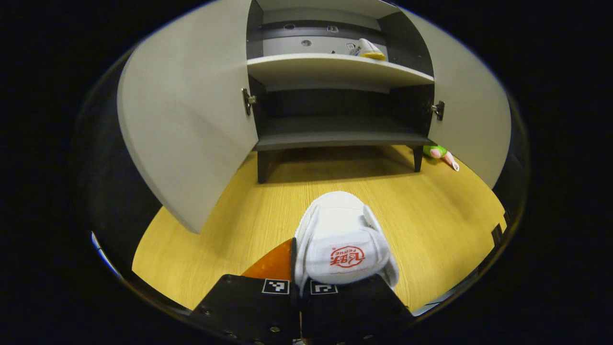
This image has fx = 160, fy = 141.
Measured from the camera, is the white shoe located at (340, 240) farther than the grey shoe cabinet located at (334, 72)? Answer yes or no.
no
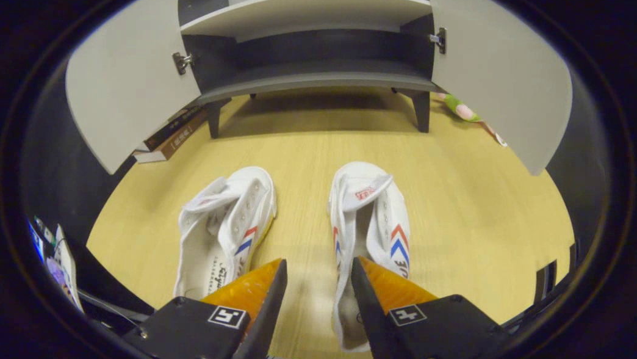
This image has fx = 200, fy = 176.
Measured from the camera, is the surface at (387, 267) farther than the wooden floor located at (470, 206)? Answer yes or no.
no
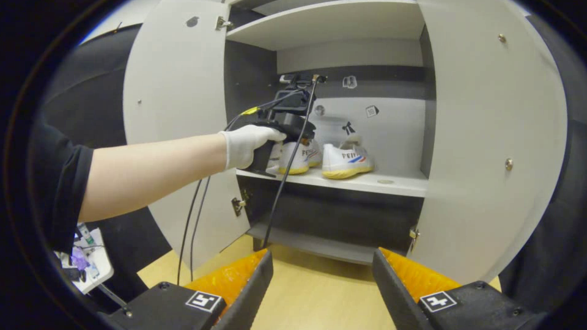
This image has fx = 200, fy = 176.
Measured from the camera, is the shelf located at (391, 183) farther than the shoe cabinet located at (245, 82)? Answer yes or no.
no
